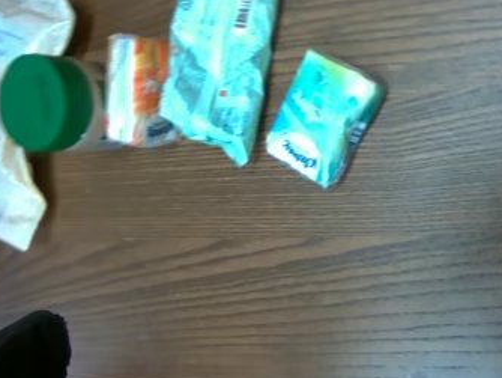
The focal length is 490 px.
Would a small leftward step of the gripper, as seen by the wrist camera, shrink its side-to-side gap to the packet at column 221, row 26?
Yes

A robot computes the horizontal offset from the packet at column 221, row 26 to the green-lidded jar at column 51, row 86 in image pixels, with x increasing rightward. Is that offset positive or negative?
Negative

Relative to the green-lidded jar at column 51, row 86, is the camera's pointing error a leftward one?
No

